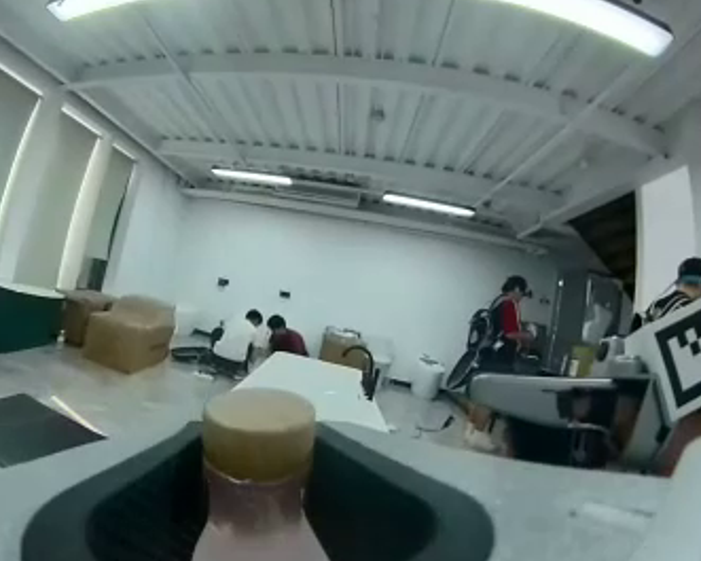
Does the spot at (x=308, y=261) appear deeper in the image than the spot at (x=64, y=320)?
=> Yes.
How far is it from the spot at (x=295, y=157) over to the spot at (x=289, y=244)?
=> Roughly 153 cm.
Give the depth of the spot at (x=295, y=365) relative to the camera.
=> Roughly 234 cm.
